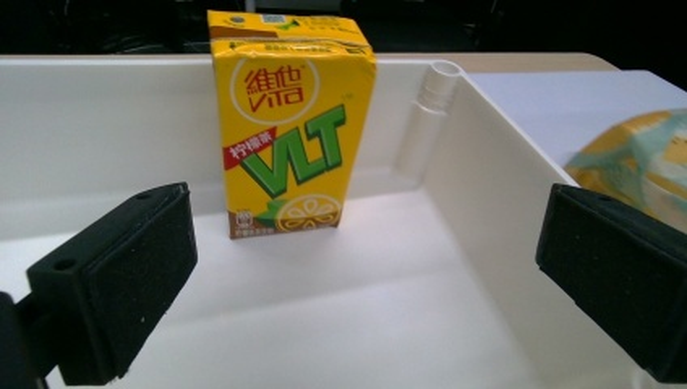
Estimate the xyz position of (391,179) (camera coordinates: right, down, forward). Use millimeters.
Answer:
(33, -11, 245)

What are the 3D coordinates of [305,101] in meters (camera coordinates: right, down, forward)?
(-0.016, -0.038, 0.143)

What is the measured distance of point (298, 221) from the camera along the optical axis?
196 millimetres

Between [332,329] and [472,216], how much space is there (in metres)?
0.099

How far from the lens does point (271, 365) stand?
0.508 feet

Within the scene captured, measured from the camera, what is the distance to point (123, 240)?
0.211ft

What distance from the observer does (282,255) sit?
0.194m

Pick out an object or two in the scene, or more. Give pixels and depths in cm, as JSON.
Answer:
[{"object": "white tray", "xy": [81, 122], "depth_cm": 16.9}, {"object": "yellow lemon-tea carton", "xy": [289, 122], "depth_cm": 14.9}]

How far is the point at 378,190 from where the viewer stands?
0.779 ft

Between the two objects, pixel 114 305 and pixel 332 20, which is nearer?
pixel 114 305

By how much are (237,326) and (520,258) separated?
0.455 ft

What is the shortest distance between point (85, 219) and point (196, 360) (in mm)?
105

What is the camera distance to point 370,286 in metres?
0.188

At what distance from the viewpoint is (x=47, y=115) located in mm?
163

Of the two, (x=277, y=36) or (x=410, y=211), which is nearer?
(x=277, y=36)

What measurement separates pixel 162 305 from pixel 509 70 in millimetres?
487

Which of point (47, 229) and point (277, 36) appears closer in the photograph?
point (277, 36)

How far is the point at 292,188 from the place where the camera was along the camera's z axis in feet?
0.579
